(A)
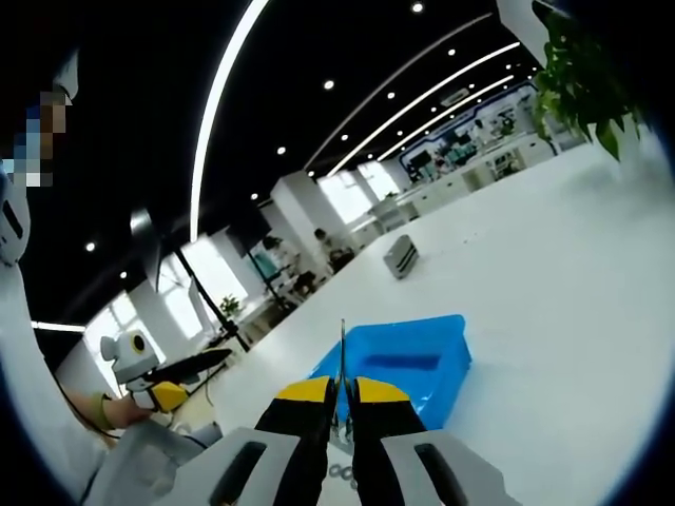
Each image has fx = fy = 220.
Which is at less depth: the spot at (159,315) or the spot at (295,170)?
the spot at (159,315)
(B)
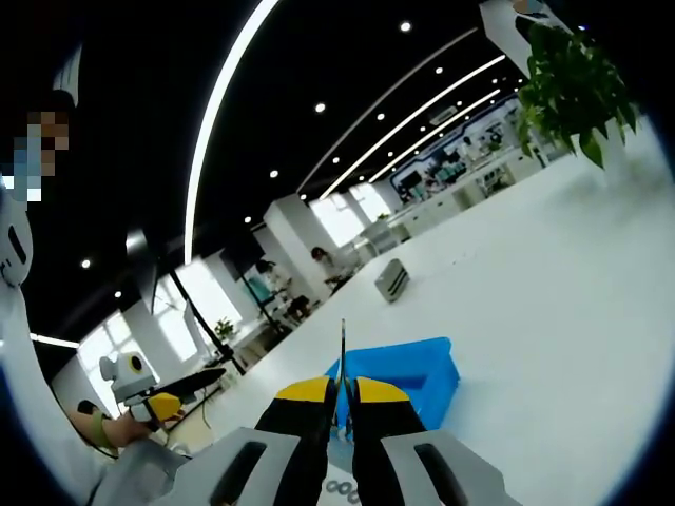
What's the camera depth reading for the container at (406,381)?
0.24 meters
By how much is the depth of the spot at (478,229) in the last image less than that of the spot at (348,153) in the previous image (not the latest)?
3.98 meters
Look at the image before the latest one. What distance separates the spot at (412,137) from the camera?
4.44 meters
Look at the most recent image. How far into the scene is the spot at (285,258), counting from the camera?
4.85 meters
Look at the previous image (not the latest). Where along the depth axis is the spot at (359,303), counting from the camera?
0.54 meters
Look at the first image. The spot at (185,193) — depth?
2.56 meters
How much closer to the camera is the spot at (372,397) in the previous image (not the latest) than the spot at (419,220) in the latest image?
2.49 meters
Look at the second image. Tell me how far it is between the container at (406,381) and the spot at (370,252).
3.09 meters
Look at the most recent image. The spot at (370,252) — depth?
3.27 meters
